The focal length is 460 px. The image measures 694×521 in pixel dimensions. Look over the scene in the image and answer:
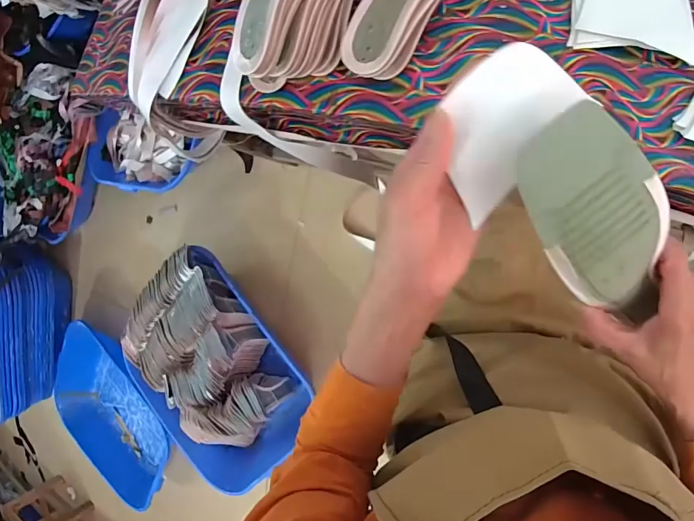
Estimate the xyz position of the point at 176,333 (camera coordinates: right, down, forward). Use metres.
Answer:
(-0.467, 0.187, 1.147)

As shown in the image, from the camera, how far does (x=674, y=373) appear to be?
0.848 feet

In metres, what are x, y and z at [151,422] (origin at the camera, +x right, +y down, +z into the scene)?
(-0.767, 0.584, 1.522)

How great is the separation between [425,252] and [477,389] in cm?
16.3

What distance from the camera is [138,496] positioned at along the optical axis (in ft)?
5.205

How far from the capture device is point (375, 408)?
35.3 cm

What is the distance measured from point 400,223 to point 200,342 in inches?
36.60

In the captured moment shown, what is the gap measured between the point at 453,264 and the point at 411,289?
0.032 meters

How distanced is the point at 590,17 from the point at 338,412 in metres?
0.408

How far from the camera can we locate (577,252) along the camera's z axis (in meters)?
0.238

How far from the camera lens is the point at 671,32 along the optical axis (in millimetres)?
293

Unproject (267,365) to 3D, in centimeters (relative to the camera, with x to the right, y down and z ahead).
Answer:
(-22.6, 28.1, 121.7)

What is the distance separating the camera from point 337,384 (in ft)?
1.175

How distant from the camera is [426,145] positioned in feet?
0.870

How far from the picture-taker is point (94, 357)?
1.609 m

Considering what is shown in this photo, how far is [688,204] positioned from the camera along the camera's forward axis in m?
0.356
